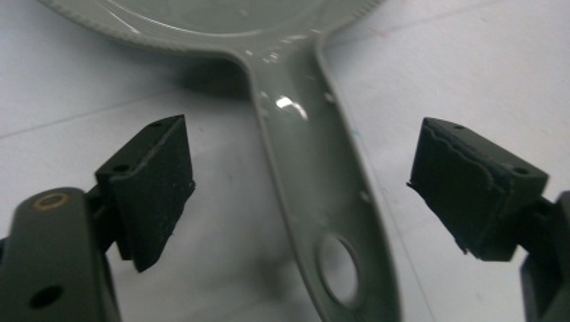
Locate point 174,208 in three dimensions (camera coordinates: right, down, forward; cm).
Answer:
(-3.3, 1.4, 8.7)

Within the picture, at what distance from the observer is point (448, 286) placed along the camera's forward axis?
0.127m

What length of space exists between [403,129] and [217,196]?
0.089 metres

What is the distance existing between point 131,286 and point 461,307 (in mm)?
137

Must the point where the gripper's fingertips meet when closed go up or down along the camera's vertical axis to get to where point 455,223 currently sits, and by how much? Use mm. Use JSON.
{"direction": "down", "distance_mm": 22}

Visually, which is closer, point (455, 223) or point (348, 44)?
point (455, 223)

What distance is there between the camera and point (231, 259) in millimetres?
113

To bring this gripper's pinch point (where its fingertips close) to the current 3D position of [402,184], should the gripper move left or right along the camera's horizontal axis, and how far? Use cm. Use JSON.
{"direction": "right", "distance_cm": 4.8}

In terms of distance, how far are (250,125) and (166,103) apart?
0.035 metres

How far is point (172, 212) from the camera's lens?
0.282 feet

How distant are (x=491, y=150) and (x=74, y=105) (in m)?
0.140

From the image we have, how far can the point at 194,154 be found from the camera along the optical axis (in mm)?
116

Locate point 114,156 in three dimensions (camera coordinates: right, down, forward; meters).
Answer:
(-0.043, -0.001, 0.074)

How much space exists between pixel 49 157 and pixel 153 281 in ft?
0.194

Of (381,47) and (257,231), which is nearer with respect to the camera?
(257,231)

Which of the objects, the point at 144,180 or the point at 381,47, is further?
the point at 381,47

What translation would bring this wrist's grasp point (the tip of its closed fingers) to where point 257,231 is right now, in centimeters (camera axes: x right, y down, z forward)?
(-1.6, 3.3, 0.9)

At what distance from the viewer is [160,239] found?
0.078 m

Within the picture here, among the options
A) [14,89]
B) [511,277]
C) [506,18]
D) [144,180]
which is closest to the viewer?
[144,180]

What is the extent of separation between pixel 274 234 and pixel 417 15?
128mm

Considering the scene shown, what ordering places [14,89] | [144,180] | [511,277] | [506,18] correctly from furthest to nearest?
[506,18] > [511,277] > [14,89] > [144,180]

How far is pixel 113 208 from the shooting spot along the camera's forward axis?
2.73 inches

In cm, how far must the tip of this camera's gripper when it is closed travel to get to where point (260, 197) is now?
2.7

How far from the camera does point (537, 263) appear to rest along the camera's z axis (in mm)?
66

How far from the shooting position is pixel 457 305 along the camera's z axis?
5.00 inches

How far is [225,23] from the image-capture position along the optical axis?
115 mm

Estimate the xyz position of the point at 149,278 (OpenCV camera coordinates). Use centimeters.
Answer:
(-5.0, 4.3, 10.6)
